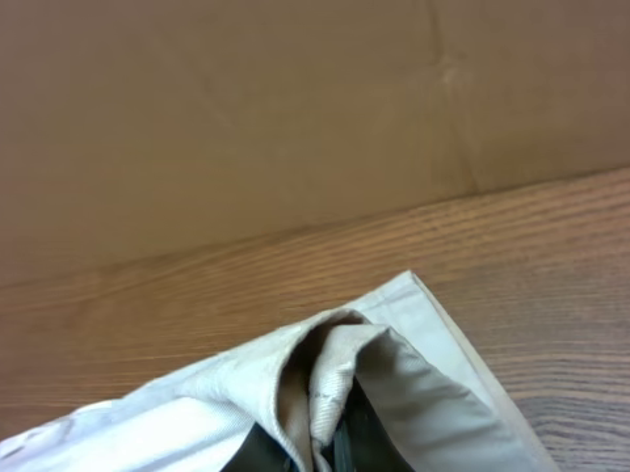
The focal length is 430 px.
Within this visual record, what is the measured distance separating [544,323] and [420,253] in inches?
3.86

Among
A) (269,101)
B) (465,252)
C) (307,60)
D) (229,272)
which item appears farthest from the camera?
(229,272)

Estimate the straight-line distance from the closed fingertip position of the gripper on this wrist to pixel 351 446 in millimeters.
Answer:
36

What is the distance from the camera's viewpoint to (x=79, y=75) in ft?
0.92

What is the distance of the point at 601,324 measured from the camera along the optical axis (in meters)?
0.24

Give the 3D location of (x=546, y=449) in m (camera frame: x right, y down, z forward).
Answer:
(0.119, 0.109, 0.216)

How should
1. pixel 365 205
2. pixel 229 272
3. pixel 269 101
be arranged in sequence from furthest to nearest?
pixel 229 272 → pixel 365 205 → pixel 269 101

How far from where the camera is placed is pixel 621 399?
0.21 metres

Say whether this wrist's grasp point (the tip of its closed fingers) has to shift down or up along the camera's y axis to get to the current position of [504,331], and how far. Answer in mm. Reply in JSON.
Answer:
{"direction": "down", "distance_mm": 24}

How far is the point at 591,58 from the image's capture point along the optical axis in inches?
9.02

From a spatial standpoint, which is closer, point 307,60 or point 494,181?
point 307,60

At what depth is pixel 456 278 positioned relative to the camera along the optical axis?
0.973 feet

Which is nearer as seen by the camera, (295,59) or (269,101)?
(295,59)

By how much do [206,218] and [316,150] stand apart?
0.14 m

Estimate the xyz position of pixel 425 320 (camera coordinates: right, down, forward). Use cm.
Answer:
(7.5, 5.7, 28.8)

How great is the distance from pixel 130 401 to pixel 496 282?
1.032ft

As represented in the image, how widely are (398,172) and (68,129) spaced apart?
251mm

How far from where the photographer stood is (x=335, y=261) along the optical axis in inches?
14.06

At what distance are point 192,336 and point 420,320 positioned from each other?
0.676 feet

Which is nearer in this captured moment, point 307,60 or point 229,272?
point 307,60

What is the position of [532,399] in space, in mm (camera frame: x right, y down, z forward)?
(120, 90, 232)

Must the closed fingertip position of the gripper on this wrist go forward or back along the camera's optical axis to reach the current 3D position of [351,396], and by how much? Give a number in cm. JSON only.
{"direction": "back", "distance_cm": 1.8}

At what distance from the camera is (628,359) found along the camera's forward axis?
0.731 feet

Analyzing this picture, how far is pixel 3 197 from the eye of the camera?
407 mm

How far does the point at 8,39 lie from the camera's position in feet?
0.87

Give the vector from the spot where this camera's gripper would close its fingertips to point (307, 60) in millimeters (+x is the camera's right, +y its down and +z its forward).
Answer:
(-5, -138, 157)

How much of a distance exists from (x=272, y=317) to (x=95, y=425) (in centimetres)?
18.6
